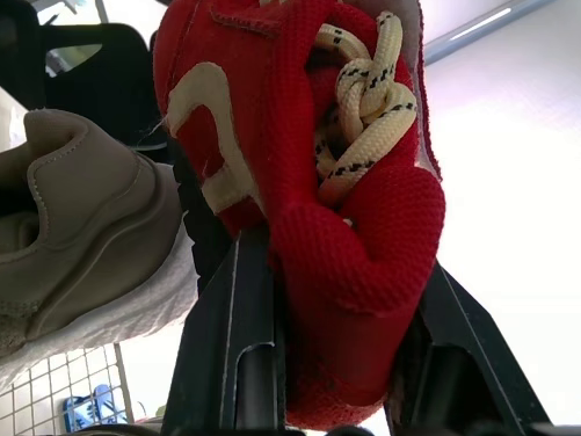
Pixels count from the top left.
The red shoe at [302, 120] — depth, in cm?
About 7.0 centimetres

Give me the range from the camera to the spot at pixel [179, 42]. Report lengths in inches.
About 4.4 inches

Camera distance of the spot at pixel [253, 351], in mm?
About 60 millimetres

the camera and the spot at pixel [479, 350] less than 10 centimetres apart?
Yes

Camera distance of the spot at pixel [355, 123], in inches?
About 2.8 inches

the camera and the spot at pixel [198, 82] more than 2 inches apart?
Yes

